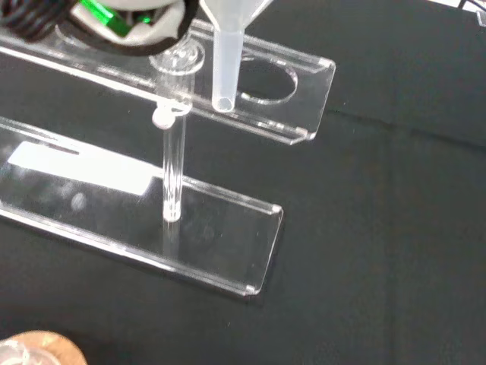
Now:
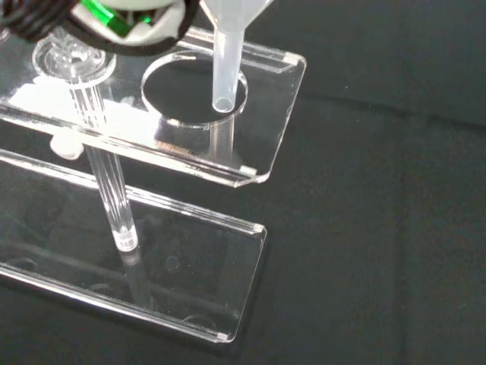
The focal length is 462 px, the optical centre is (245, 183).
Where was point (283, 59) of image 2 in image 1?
[318, 63]
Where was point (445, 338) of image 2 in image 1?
[426, 297]
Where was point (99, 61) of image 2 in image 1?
[193, 58]
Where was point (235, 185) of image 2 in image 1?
[291, 143]
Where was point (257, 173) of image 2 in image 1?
[308, 132]
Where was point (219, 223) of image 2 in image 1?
[244, 204]
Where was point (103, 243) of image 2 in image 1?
[152, 215]
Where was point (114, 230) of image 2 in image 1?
[165, 201]
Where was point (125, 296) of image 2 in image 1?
[171, 255]
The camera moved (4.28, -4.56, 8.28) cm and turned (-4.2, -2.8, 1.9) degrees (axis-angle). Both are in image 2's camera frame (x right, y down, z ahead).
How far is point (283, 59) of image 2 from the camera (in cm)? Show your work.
Same point in image 1: (318, 63)
Lens distortion: small
Without the rotation = (318, 63) rotated by (4.2, 2.8, -1.9) degrees = (339, 22)
Parallax in x = 339 - 283 = 56 px
Pixels from centre = 339 - 245 = 94 px
Depth = (focal length * move right - pixels from centre * move ahead) / parallax = (462 * 4.28 - 94 * 8.28) / 56 = (1977.36 - 778.32) / 56 = 1199.04 / 56 = 21.4 cm
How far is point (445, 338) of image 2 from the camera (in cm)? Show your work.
Same point in image 1: (426, 297)
Lens distortion: small
Without the rotation = (426, 297) rotated by (4.2, 2.8, -1.9) degrees = (453, 257)
Parallax in y = 257 - 338 = -81 px
Pixels from centre = 257 - 183 = 74 px
Depth = (focal length * move down - pixels from centre * move ahead) / parallax = (462 * (-4.56) - 74 * 8.28) / (-81) = (-2106.72 - 612.72) / (-81) = -2719.44 / (-81) = 33.6 cm
